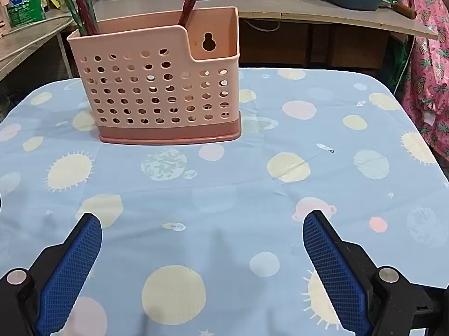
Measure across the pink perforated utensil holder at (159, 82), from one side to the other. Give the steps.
True span: about 16.1 cm
Edges: (153, 13), (158, 144)
Span in the image = sqrt((158 - 153)^2 + (144 - 13)^2) = 131 px
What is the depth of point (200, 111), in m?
0.33
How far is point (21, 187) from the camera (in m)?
0.31
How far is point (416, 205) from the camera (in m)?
0.24
